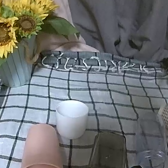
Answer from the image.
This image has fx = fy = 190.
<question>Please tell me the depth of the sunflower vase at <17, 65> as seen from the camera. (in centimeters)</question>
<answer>That's 50.5 centimeters.</answer>
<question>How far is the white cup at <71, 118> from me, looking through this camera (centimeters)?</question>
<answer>Maybe 36.4 centimeters.</answer>
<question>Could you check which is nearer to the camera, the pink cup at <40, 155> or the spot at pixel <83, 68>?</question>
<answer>The nearer one is the pink cup at <40, 155>.</answer>
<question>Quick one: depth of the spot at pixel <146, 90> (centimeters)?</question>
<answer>It's about 60.4 centimeters away.</answer>
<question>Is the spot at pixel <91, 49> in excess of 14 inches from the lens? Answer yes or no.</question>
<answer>Yes.</answer>
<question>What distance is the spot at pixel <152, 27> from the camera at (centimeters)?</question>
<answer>Roughly 55.9 centimeters from the viewpoint.</answer>
